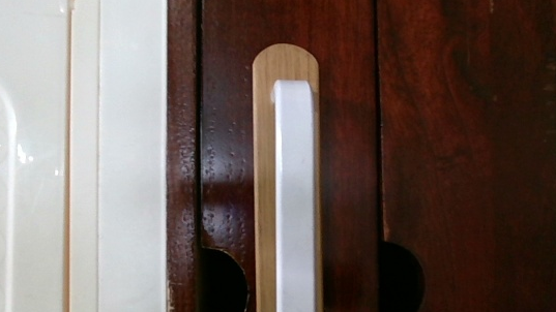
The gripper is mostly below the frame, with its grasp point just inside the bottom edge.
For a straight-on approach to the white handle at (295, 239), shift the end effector 1 cm to the right and 3 cm up.
